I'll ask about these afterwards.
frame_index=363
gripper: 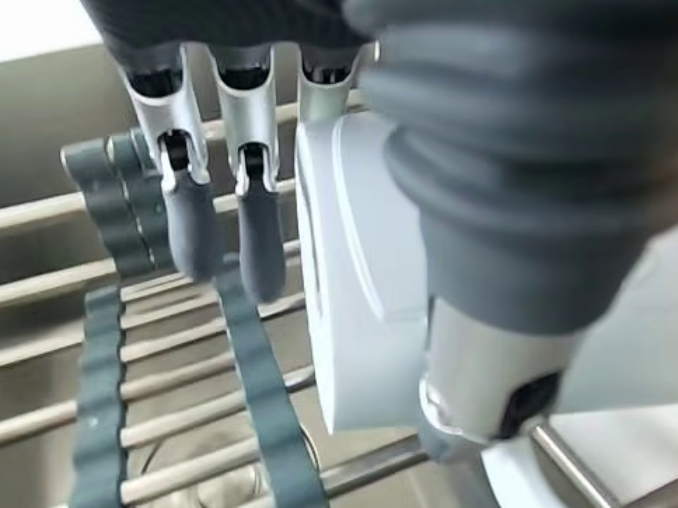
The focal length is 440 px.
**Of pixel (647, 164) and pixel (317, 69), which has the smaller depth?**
Pixel (647, 164)

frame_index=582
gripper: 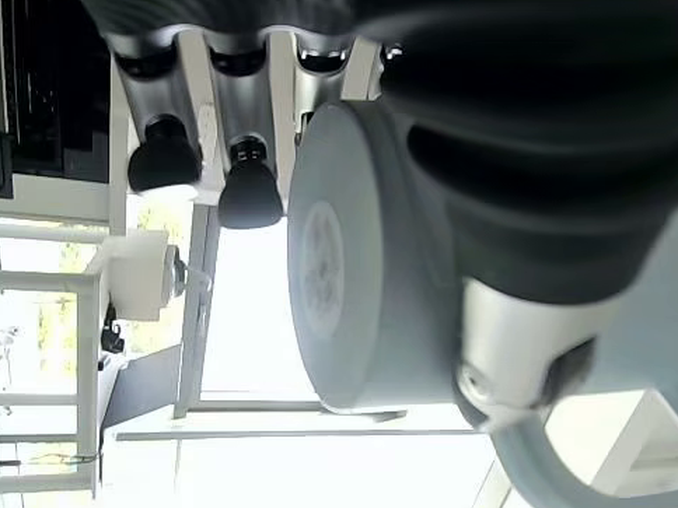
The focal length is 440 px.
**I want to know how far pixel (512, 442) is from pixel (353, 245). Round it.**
5 cm

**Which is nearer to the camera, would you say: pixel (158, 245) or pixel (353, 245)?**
Pixel (353, 245)

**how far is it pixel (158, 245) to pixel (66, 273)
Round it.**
25 cm

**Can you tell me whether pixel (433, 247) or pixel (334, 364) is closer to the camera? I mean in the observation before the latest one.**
Pixel (433, 247)

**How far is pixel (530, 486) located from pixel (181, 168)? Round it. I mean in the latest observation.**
12 cm

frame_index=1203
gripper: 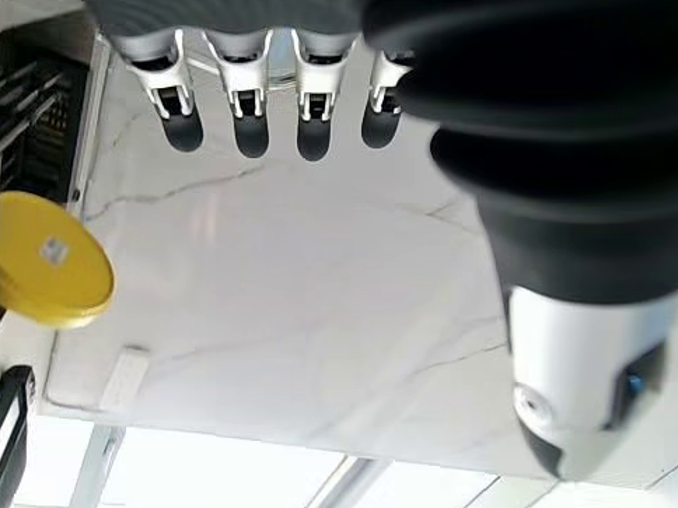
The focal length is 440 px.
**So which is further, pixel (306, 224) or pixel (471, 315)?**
Pixel (471, 315)

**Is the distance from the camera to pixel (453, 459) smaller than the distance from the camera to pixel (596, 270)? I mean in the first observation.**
No

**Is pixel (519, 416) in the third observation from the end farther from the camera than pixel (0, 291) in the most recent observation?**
No

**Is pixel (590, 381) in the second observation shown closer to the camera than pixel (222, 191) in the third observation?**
Yes

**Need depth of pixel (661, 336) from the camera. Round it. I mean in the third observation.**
10 cm

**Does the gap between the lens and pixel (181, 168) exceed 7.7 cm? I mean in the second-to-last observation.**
Yes

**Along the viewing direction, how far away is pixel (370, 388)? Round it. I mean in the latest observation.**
116 cm

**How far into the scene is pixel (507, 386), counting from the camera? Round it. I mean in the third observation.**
122 cm

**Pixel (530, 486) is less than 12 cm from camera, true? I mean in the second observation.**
Yes

